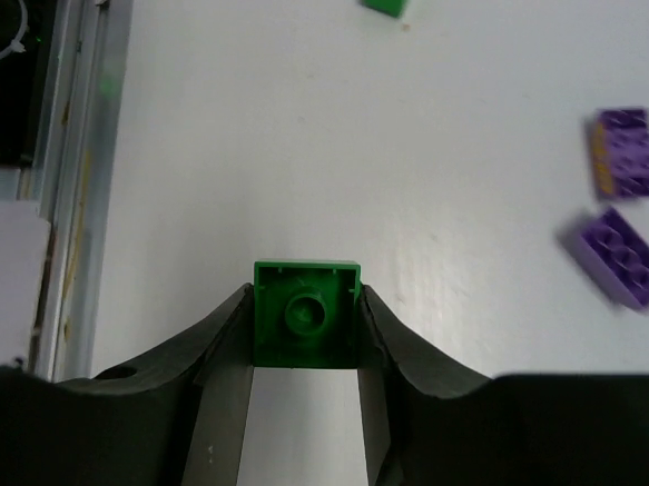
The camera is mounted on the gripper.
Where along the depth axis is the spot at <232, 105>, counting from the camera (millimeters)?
roughly 311mm
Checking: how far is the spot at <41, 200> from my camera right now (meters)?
roughly 0.302m
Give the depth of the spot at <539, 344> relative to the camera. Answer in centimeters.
roughly 27.7cm
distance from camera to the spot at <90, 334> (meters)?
roughly 0.287m
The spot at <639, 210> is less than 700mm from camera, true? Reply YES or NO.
YES
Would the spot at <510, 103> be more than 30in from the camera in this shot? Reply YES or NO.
NO
